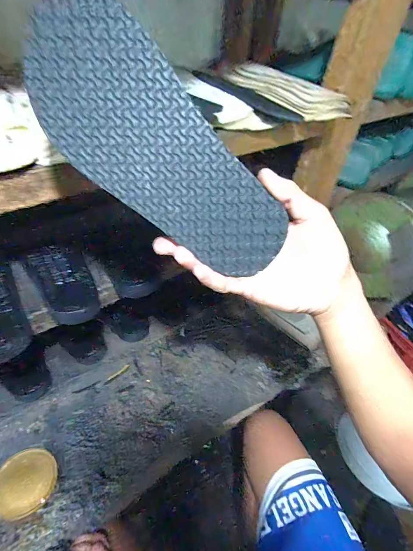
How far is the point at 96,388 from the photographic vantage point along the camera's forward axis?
58.2 cm

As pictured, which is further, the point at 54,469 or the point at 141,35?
the point at 54,469

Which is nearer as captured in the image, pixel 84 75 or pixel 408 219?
pixel 84 75

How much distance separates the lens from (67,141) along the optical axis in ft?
0.75

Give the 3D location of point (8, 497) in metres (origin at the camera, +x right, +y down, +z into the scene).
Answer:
(-0.303, 0.338, 0.427)

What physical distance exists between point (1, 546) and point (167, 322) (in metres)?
0.46

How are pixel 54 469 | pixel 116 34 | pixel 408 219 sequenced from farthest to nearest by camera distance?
pixel 408 219
pixel 54 469
pixel 116 34

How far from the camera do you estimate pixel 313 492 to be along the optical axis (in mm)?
538

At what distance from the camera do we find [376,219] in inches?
27.08

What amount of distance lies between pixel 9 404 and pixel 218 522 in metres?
0.43

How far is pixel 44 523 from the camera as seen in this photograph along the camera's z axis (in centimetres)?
41.3

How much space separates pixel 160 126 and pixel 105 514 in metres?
0.54

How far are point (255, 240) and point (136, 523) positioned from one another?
1.610ft

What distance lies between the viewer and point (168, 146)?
0.24 m

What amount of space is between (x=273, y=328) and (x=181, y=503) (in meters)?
0.39

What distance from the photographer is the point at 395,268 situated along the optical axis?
0.70 metres

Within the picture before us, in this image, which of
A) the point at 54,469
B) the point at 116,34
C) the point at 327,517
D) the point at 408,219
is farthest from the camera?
the point at 408,219

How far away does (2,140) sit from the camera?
335mm

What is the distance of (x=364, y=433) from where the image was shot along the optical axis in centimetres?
32.0

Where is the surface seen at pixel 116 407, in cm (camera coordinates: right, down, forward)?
(-17.4, 25.5, 55.9)

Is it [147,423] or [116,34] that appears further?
[147,423]

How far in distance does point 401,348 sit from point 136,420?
41.89 inches

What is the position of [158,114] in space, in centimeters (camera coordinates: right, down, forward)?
(-3.6, -11.9, 23.6)
